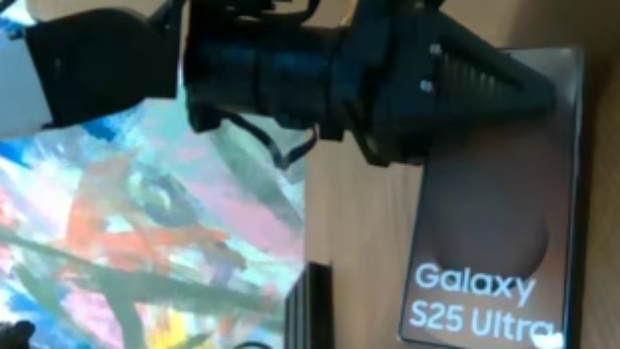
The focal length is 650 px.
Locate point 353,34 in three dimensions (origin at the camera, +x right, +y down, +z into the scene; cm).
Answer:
(2.2, -6.9, 31.3)

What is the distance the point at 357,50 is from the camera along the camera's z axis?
1.020 ft

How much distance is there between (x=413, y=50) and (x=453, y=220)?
88 mm

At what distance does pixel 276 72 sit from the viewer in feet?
1.112

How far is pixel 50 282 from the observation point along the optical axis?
1.226 meters

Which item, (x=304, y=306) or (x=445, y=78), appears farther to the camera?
(x=304, y=306)

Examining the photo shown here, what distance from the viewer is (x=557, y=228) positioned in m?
0.297

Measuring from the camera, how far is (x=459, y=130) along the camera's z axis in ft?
1.111

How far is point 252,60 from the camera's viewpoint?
343mm

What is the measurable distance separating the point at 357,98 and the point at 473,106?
0.184ft

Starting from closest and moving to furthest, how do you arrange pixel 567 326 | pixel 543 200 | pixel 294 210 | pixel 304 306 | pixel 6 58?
pixel 567 326 → pixel 543 200 → pixel 6 58 → pixel 304 306 → pixel 294 210

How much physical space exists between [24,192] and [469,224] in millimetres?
940

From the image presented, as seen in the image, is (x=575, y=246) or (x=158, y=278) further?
(x=158, y=278)

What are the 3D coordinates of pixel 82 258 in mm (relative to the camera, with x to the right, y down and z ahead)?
(-403, 147, 1182)

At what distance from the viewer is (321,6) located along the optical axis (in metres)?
0.823

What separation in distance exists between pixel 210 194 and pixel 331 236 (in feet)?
1.538

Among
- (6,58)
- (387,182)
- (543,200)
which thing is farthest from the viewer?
(387,182)

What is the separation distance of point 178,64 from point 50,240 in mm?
916

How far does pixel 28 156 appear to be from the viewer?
1037mm

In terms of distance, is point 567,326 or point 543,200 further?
point 543,200

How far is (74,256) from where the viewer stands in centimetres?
117.9

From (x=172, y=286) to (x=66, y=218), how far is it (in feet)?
0.756

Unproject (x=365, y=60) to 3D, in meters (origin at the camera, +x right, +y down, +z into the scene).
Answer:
(0.027, -0.055, 0.310)
